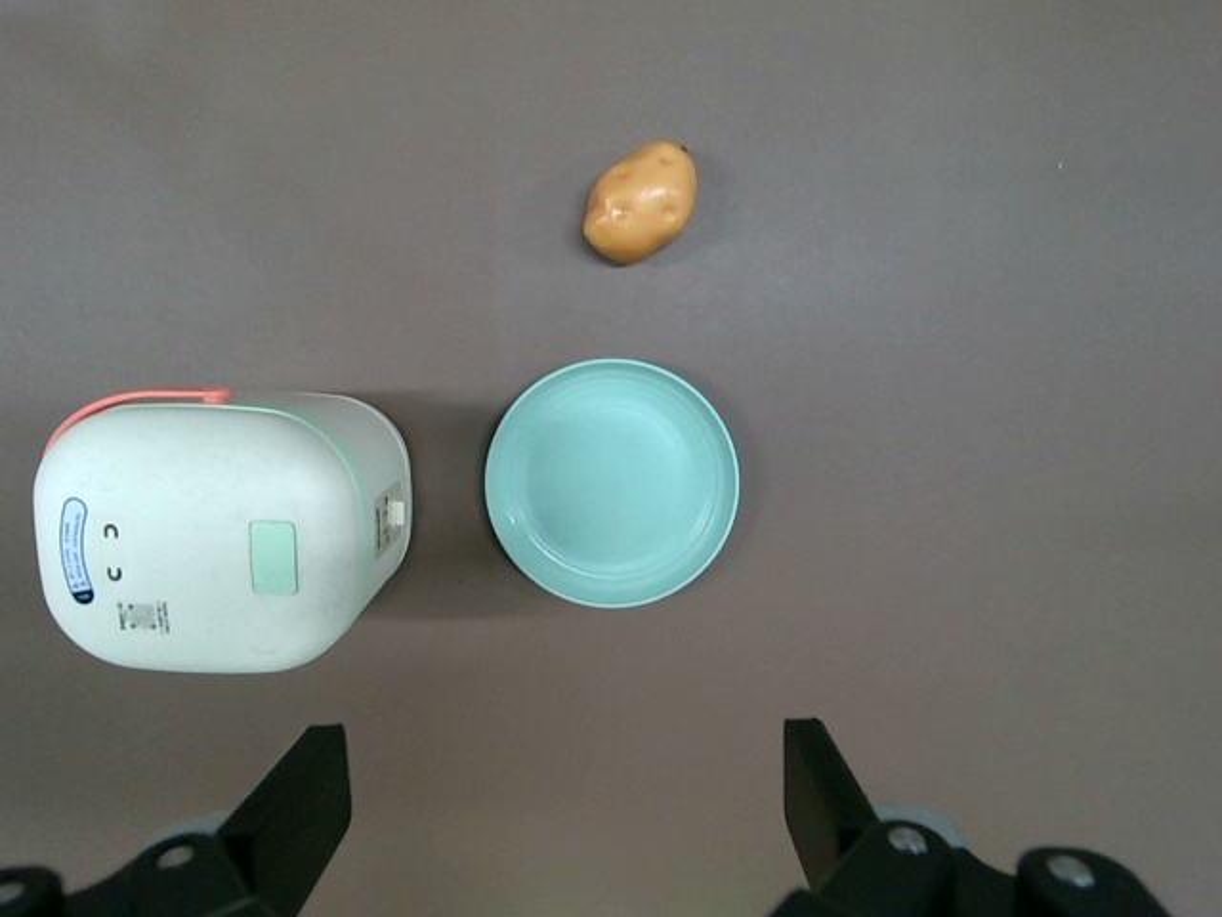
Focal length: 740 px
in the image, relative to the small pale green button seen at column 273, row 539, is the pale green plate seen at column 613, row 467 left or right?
Right
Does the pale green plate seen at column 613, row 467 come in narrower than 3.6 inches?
No
